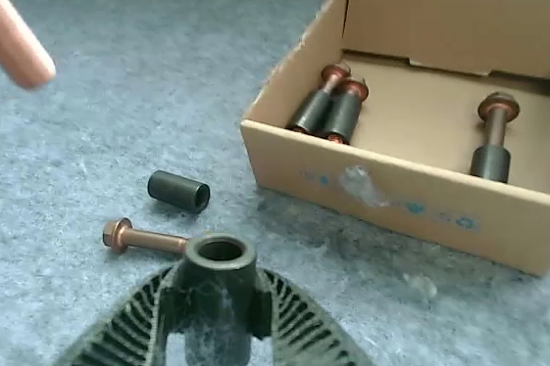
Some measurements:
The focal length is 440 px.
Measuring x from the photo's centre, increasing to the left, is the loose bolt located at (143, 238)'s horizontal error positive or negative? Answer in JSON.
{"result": "positive"}
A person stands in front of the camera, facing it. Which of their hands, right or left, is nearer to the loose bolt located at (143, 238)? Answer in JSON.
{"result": "right"}
